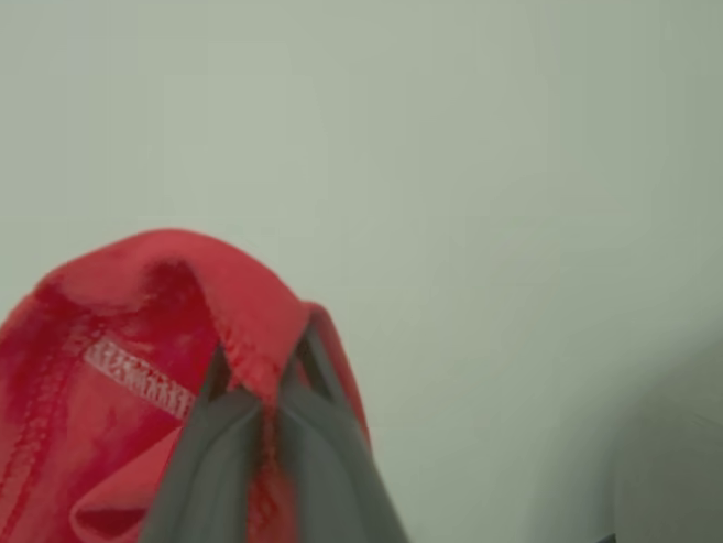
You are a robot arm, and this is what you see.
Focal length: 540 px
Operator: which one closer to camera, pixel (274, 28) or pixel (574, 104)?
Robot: pixel (274, 28)
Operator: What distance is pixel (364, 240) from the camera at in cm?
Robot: 52.0
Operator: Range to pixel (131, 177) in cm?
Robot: 41.0
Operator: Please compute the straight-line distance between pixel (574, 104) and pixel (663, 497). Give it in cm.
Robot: 40.1
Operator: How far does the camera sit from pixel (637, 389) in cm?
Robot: 72.7
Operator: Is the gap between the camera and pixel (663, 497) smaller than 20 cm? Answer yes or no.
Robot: No
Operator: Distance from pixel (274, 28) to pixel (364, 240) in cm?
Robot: 20.8
